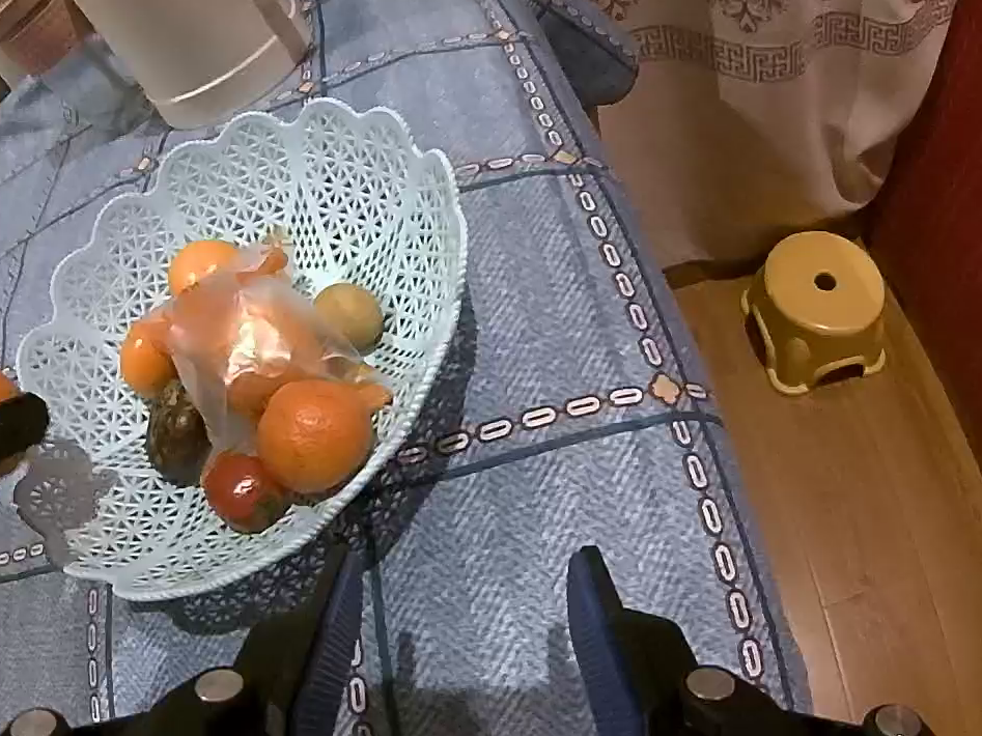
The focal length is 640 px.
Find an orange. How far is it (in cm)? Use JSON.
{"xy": [318, 425], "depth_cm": 19.5}
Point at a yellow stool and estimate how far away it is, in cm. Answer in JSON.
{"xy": [814, 304], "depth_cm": 81.6}
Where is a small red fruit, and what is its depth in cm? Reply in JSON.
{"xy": [237, 481], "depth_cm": 21.1}
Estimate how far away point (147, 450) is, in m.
0.25
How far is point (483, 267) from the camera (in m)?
0.26
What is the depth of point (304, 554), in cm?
22.5
